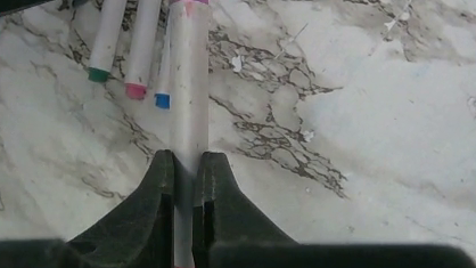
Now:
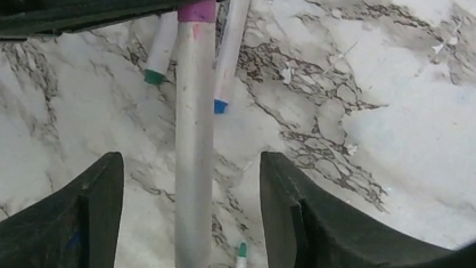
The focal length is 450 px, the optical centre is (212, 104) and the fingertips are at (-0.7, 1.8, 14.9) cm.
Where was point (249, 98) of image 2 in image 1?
[199, 90]
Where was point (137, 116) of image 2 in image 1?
[84, 117]
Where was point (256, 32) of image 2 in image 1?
[202, 20]
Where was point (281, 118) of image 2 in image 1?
[234, 108]
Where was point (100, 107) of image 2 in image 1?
[45, 110]
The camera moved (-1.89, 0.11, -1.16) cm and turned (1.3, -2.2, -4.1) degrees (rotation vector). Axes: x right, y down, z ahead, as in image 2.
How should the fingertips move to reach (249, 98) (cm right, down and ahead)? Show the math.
In image 1: (199, 90)
Lens distortion: small
Corrected for the turn = (199, 90) rotated by (-1.3, 2.2, 4.1) degrees = (217, 100)
Shift in x = 217 - 249 = -32 px
Pixels from centre = 217 - 212 = 5 px
Depth = (focal length * move right - pixels from centre * move ahead) / shift = (450 * (-1.89) - 5 * (-1.16)) / (-32) = (-850.5 - (-5.8)) / (-32) = -844.7 / (-32) = 26.4 cm
Right of the camera = (x - centre x) * depth / focal length = (249 - 212) * 26.4 / 450 = 2.2 cm
Down from the camera = (y - centre y) * depth / focal length = (98 - 104) * 26.4 / 450 = -0.4 cm
Offset = (right, down, depth) - fingertips = (2.2, -0.4, 26.4) - (-0.7, 1.8, 14.9) = (2.9, -2.2, 11.5) cm
Between the fingers? no
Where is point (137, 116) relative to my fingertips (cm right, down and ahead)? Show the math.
In image 1: (84, 117)
Lens distortion: small
Corrected for the turn = (84, 117) rotated by (-1.3, 2.2, 4.1) degrees = (101, 119)
Shift in x = 101 - 137 = -36 px
Pixels from centre = 101 - 212 = -111 px
Depth = (focal length * move right - pixels from centre * move ahead) / shift = (450 * (-1.89) - (-111) * (-1.16)) / (-36) = (-850.5 - 128.76) / (-36) = -979.26 / (-36) = 27.2 cm
Right of the camera = (x - centre x) * depth / focal length = (137 - 212) * 27.2 / 450 = -4.5 cm
Down from the camera = (y - centre y) * depth / focal length = (116 - 104) * 27.2 / 450 = 0.7 cm
Offset = (right, down, depth) - fingertips = (-4.5, 0.7, 27.2) - (-0.7, 1.8, 14.9) = (-3.8, -1.1, 12.3) cm
Between the fingers? no
